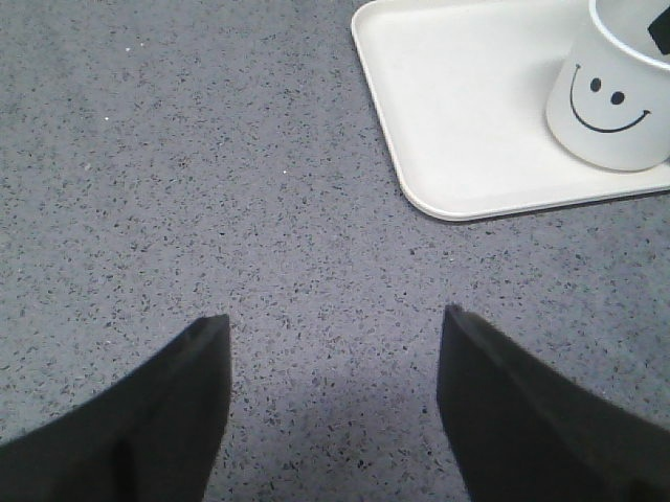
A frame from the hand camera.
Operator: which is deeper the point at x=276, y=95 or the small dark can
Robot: There isn't a small dark can in this view.
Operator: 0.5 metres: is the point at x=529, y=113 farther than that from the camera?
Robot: No
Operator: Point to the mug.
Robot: x=612, y=105
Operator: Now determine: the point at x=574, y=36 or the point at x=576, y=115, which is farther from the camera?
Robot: The point at x=574, y=36
